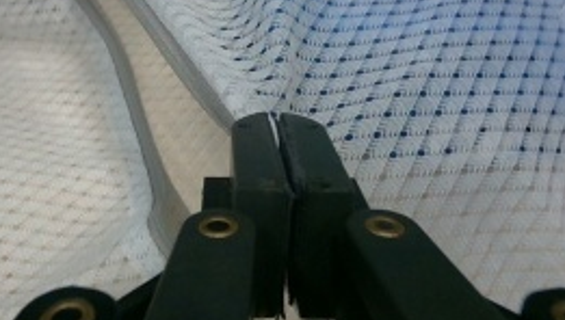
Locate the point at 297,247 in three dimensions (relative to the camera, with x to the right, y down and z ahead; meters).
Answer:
(0.002, 0.014, 0.081)

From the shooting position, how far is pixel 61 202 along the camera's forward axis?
6.96 inches

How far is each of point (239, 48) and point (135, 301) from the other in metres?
0.12

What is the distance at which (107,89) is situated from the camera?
0.20m

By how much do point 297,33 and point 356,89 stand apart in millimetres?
31

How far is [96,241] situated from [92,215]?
0.01 meters

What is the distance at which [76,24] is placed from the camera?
0.680ft

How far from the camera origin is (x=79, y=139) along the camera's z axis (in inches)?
7.40

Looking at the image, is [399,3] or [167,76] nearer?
[399,3]

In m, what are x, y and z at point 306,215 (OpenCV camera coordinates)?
(0.004, 0.009, 0.079)

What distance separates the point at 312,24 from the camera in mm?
170

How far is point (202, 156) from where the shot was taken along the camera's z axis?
189mm

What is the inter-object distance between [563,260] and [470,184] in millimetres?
38

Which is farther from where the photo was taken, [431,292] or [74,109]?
[74,109]

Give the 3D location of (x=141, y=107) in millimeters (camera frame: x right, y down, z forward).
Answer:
(-61, -23, 197)

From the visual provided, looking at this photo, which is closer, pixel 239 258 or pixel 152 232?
pixel 239 258

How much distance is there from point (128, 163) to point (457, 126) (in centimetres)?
12.3

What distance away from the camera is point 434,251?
6.9cm

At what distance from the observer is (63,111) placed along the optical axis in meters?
0.19

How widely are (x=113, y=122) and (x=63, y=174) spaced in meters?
0.03

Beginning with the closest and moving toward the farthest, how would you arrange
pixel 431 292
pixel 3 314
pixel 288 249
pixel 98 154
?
1. pixel 431 292
2. pixel 288 249
3. pixel 3 314
4. pixel 98 154

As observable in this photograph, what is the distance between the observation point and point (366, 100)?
152mm

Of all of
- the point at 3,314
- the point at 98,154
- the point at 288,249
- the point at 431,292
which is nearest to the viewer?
the point at 431,292
